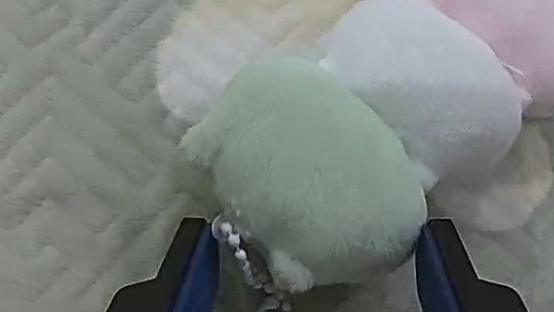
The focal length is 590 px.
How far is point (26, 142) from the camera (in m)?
0.132
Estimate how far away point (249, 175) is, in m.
0.118
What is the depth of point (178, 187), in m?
0.137
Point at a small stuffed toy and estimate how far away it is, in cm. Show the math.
Pixel: (315, 180)
Endpoints: (239, 71), (380, 273)
Span in the image = √((380 - 239)² + (273 - 71)²) = 246 px
Actual span ≈ 5.2 cm
Distance = focal length · actual span / span in the image = 590 · 5.2 / 246 = 12.5 cm
